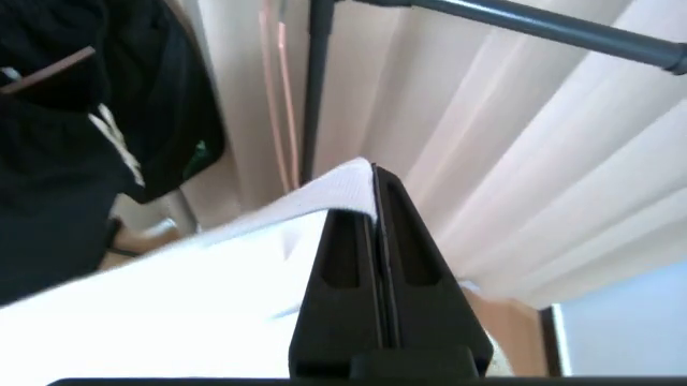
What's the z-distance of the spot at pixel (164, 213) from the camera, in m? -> 1.146 m.
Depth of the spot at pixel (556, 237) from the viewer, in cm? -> 96.9 cm.
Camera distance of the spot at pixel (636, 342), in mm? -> 933 mm.
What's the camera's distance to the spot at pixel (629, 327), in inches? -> 37.8 in.
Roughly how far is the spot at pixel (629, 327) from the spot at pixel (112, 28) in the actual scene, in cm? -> 139.4 cm.
